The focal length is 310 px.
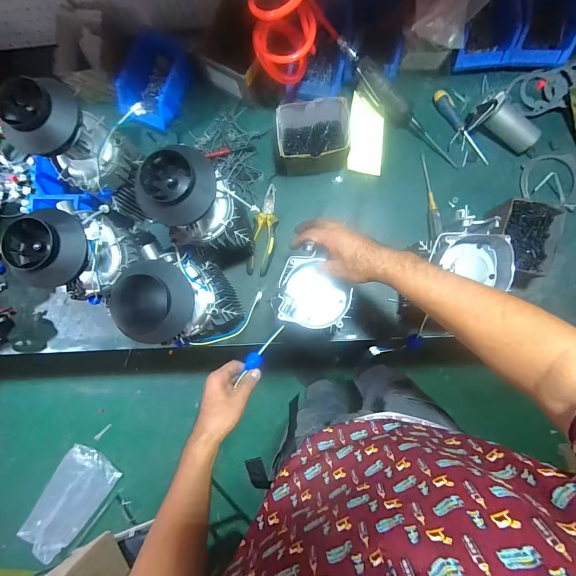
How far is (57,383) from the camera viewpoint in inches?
56.06

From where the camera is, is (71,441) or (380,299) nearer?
(380,299)

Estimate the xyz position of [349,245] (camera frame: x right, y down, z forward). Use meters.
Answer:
(0.087, -0.061, 0.446)

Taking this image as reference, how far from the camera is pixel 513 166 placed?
676mm

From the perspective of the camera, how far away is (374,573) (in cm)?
19.4

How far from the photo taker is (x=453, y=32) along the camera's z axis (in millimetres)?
573

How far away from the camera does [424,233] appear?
0.654m

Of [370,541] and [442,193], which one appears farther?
[442,193]

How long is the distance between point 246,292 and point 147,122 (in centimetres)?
42.5

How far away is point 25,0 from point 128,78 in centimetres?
26.5

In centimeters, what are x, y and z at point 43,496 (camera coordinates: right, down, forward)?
(-114.8, 97.7, 147.1)

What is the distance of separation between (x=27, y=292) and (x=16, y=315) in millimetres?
68

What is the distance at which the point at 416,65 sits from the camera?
0.662m

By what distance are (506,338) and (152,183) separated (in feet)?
1.504

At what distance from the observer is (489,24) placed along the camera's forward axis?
66.3cm

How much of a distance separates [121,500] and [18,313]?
3.618 feet

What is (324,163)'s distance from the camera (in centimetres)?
70.2

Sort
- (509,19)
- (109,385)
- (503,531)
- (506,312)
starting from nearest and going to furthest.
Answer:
(503,531)
(506,312)
(509,19)
(109,385)

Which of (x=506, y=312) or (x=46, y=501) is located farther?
(x=46, y=501)

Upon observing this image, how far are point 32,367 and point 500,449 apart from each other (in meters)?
1.719

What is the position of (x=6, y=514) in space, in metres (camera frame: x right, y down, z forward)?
(-1.359, 1.094, 1.513)

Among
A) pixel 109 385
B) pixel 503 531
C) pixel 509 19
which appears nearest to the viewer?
pixel 503 531

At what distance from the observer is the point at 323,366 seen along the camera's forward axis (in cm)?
143.1
